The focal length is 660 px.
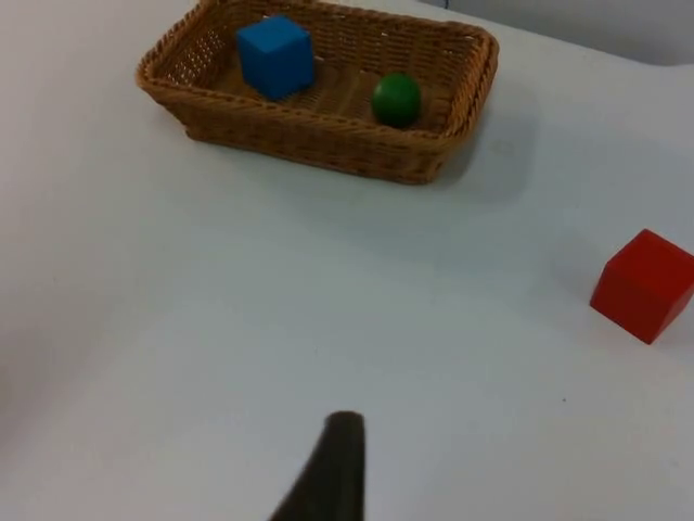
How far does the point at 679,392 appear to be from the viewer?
438 millimetres

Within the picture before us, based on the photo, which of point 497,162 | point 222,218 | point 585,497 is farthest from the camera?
point 497,162

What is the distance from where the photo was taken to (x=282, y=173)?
588 millimetres

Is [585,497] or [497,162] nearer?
[585,497]

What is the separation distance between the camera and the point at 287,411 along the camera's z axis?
43.2cm

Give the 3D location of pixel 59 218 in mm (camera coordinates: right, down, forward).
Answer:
(-238, -51, 553)

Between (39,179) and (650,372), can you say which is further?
(39,179)

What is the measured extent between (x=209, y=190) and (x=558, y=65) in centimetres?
38.7

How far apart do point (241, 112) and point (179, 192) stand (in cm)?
8.9

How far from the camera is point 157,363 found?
45.9 cm

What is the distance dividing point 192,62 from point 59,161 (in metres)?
0.155

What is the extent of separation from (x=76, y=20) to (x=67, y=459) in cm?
55.8

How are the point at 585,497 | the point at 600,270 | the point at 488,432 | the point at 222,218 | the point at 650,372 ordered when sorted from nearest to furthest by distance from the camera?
the point at 585,497 < the point at 488,432 < the point at 650,372 < the point at 600,270 < the point at 222,218

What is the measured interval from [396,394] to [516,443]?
0.267 ft

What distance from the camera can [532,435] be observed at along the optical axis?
0.419 meters

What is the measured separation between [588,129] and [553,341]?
25.3cm

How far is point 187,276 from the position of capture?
1.673 feet

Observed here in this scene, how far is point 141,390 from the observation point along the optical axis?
1.459 ft

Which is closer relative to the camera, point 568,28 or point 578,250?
point 578,250

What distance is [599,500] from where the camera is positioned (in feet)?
1.284

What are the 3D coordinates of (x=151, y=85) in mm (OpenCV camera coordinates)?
(-164, -164, 562)

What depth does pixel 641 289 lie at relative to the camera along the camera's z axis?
438 mm

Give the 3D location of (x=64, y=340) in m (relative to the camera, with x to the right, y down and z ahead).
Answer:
(-0.199, 0.043, 0.472)
